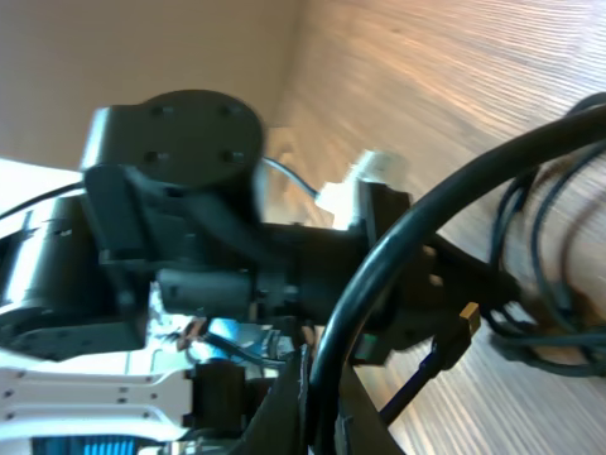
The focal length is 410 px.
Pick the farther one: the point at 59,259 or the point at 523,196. point at 523,196
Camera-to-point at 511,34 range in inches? 11.1
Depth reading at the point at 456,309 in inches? 8.8
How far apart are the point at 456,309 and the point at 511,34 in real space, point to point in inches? 7.9
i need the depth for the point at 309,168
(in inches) 24.7
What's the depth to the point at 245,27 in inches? 29.4
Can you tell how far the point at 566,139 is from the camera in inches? 3.0
